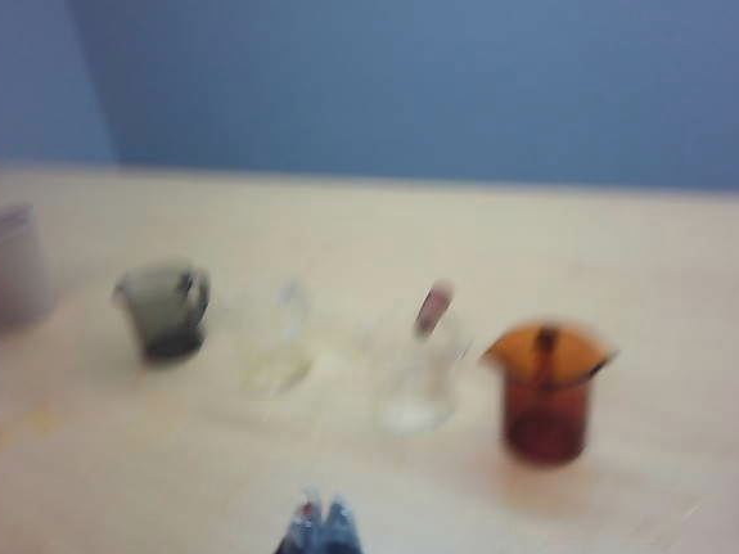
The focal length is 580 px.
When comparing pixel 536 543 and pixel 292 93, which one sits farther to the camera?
pixel 292 93

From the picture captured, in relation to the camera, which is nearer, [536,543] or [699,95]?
[536,543]

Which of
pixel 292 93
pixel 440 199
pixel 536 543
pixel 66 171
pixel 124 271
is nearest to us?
pixel 536 543

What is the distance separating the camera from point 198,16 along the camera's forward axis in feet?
4.314

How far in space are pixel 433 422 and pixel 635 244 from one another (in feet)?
0.986

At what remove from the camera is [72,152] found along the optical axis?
1503 millimetres

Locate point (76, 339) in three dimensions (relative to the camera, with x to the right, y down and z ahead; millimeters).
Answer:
(-260, 56, 525)

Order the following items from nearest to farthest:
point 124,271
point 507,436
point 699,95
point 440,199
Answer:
point 507,436
point 124,271
point 440,199
point 699,95

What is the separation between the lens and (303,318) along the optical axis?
0.509 metres

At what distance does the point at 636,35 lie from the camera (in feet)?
3.120

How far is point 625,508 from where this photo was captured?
30.2cm

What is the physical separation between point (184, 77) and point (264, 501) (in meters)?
1.284

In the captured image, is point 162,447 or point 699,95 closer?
point 162,447

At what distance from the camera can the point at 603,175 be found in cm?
107.4

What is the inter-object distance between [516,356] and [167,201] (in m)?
0.625

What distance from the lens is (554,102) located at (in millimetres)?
1053

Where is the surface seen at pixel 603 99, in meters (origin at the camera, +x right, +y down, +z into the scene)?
(0.406, -0.308, 1.017)

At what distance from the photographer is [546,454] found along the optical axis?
1.091ft

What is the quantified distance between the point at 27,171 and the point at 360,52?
2.157 feet

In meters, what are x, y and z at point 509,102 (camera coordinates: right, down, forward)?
(0.260, -0.324, 1.089)

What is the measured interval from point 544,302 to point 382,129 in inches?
32.62

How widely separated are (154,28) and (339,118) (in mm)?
507

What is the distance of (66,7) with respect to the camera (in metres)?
1.454
